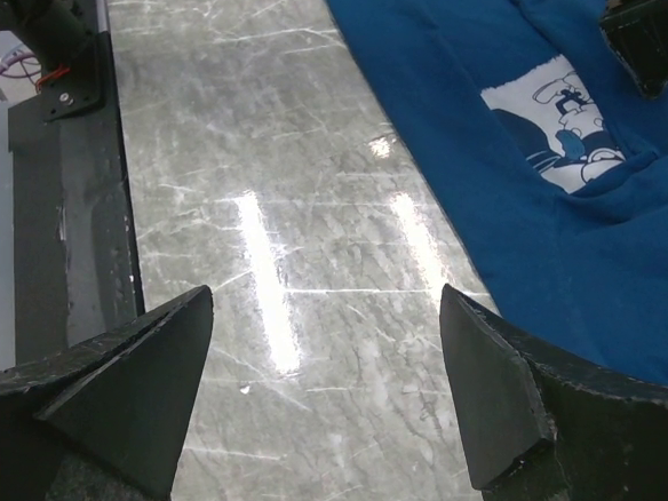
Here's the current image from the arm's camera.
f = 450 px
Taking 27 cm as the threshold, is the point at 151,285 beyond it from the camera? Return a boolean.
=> True
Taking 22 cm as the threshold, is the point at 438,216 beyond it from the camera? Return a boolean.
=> True
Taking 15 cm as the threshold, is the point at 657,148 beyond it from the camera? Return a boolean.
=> True
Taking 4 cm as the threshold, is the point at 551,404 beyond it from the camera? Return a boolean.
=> True
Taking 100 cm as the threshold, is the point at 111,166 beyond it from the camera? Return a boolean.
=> False
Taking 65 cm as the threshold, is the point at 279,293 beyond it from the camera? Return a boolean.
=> False
